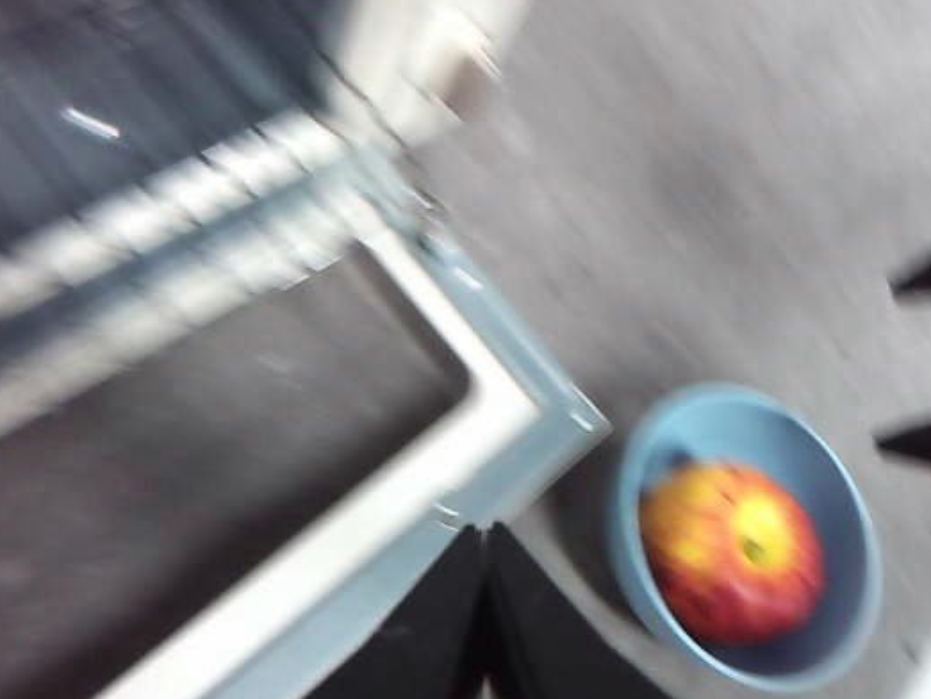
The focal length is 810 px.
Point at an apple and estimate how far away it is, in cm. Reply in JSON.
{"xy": [732, 546], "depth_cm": 32.1}
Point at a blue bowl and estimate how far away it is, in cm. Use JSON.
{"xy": [708, 421], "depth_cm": 37.2}
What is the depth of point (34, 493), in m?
0.30
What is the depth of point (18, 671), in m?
0.28
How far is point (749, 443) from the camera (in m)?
0.38
